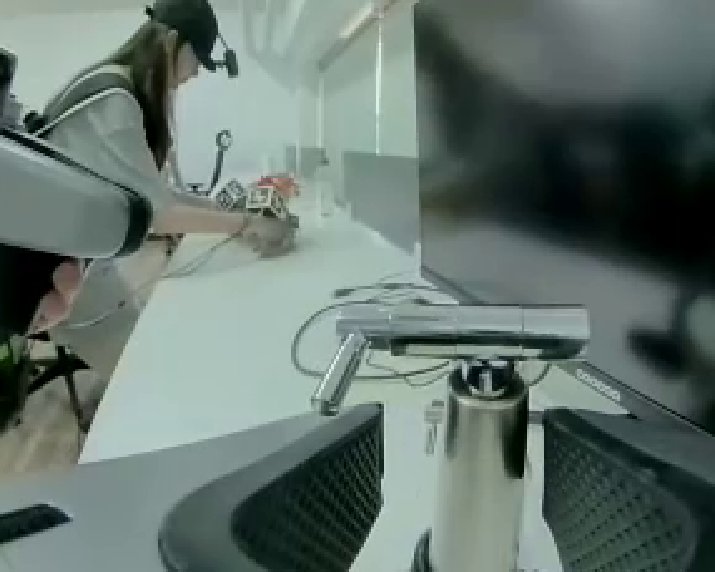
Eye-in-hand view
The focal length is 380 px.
Determine whether the lamp @ column 475, row 518 is located at a distance greater than 7 cm from the camera. Yes or no?
yes

Between point column 661, row 342 and point column 553, row 264, which is at greater depth? Reply in plain English.
Point column 553, row 264 is further away.

How far from the camera would you say point column 688, row 332 is? Reply in plain English.
Close to 17 cm.

What's the 3D distance the lamp @ column 475, row 518 to point column 287, row 435? Reply in plain English.
Close to 6 cm.

